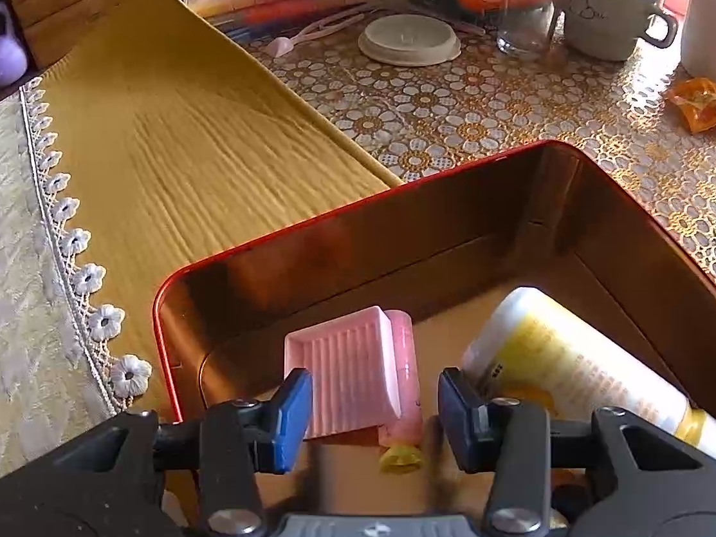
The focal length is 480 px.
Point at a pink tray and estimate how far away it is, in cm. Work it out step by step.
Pixel: (352, 371)
Opposite edges: (331, 319), (355, 430)
Span in pixels = √((355 - 331)² + (430 - 319)²) = 114 px
True span ≈ 4.3 cm
Distance from the camera = focal length · true span / span in pixels = 480 · 4.3 / 114 = 18.1 cm
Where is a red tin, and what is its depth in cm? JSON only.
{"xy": [509, 154], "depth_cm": 19.0}
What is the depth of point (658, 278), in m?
0.175
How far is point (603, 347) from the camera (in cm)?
14.8
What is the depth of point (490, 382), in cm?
15.0
